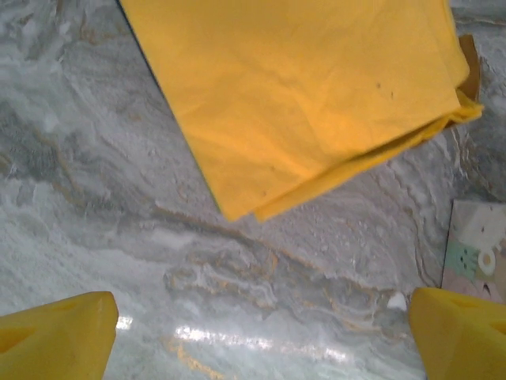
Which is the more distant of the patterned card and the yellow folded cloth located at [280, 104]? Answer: patterned card
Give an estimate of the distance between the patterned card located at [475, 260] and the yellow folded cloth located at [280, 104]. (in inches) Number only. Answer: 8.4
